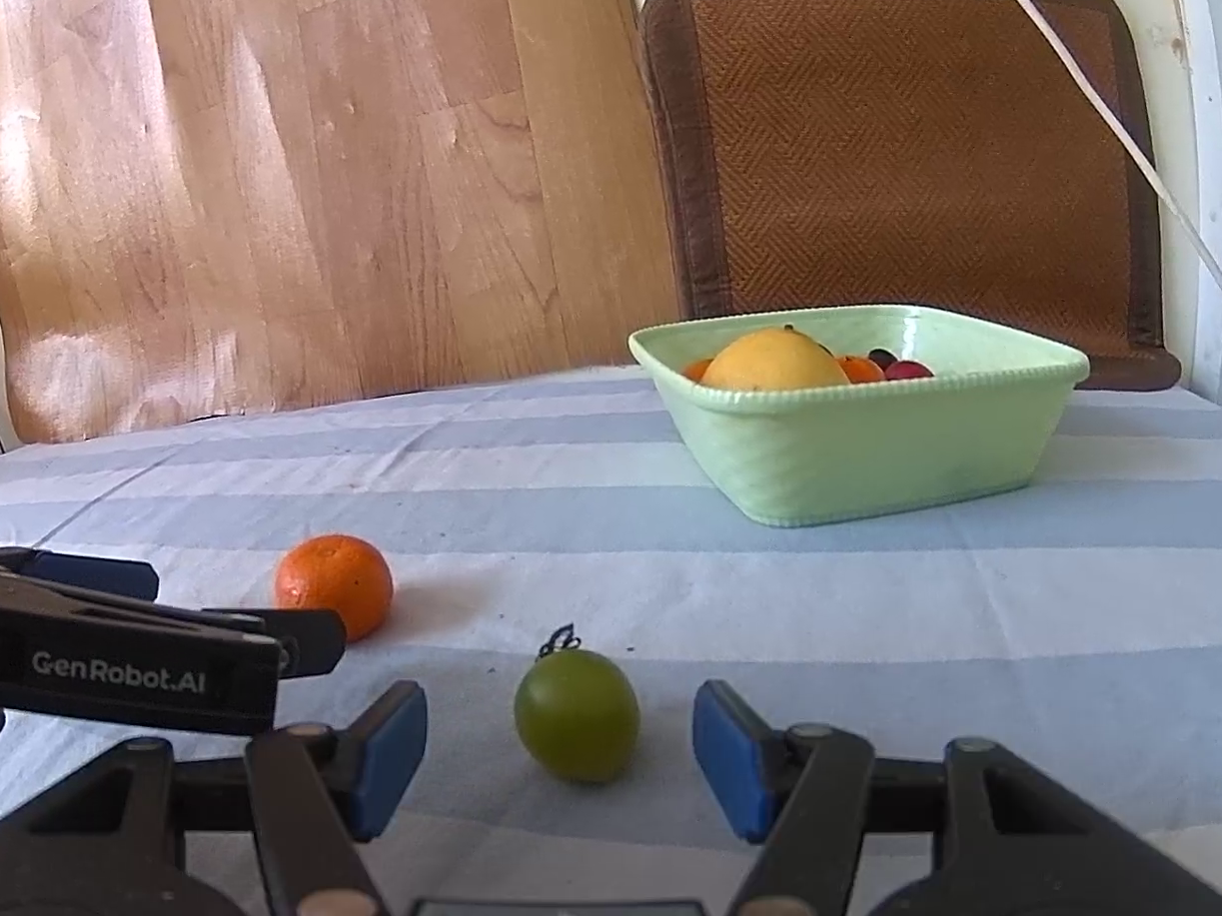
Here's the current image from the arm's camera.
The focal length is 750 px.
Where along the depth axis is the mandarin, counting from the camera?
22.3 centimeters
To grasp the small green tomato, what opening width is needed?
3.1 centimeters
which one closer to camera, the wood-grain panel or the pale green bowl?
The pale green bowl
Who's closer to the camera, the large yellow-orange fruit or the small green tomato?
The small green tomato
